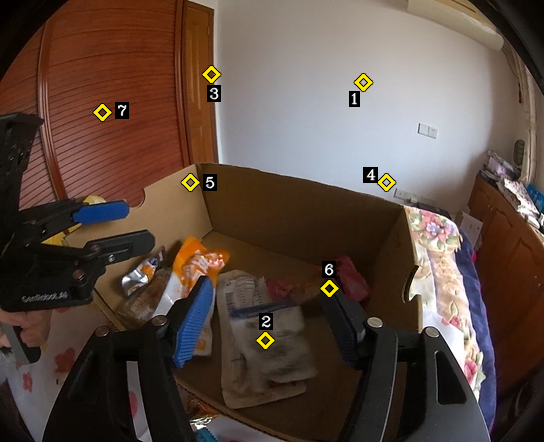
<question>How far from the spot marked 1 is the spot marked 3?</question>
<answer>1.316 metres.</answer>
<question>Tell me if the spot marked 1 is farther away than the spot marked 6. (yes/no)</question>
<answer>Yes.</answer>
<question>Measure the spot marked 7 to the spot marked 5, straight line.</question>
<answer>0.642 metres.</answer>
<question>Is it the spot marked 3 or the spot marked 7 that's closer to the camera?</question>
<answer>The spot marked 7.</answer>
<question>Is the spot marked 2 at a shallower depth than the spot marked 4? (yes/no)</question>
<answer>Yes.</answer>
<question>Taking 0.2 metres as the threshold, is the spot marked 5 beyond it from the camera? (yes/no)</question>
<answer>Yes.</answer>
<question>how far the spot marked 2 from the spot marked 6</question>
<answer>0.098 metres.</answer>
